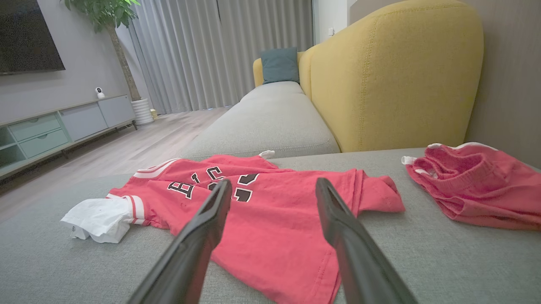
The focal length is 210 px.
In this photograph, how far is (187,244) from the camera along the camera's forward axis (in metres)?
0.071

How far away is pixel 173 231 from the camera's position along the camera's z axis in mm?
260

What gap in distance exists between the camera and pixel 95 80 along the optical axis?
8.866 ft

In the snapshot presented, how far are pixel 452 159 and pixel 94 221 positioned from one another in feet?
1.637

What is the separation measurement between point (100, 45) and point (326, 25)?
304.5cm

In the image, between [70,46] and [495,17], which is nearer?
[495,17]

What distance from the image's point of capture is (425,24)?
0.440 m

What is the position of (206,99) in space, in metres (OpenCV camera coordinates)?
(-1.172, -1.256, 3.772)

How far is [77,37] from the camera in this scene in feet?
8.087

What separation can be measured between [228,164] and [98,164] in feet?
6.553

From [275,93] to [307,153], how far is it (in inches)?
44.07

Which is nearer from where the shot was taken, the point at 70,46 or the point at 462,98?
the point at 462,98

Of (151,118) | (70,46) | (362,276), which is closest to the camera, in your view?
(362,276)

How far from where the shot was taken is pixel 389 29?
1.506 feet

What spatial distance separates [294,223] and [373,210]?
9.5 cm

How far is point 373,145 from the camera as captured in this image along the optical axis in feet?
1.876

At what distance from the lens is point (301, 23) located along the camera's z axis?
10.332 ft

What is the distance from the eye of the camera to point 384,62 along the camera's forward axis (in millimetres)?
479

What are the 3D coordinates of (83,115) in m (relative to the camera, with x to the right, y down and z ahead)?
(-2.015, -0.582, 2.183)

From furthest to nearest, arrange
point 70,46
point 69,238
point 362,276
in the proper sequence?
point 70,46, point 69,238, point 362,276

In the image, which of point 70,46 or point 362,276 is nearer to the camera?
point 362,276

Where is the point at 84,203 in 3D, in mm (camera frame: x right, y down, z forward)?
(-292, 55, 319)

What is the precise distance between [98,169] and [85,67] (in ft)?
5.970
